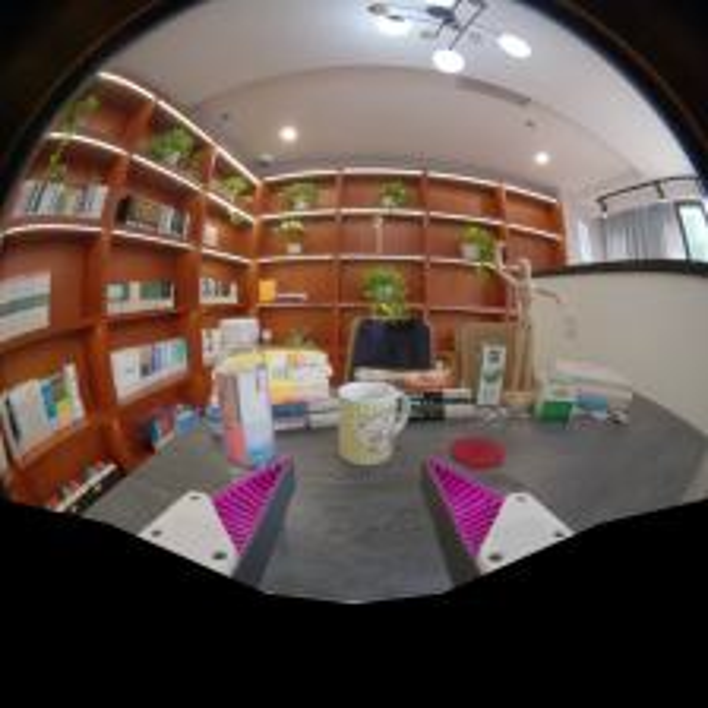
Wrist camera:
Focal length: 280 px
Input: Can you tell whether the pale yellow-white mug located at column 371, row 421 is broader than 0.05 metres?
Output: yes
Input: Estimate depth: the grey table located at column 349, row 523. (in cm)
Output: 24 centimetres
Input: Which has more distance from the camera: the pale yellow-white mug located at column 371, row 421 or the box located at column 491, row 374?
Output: the box
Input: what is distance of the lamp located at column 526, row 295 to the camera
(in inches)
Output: 20 inches
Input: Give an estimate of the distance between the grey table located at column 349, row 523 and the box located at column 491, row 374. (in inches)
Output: 17 inches
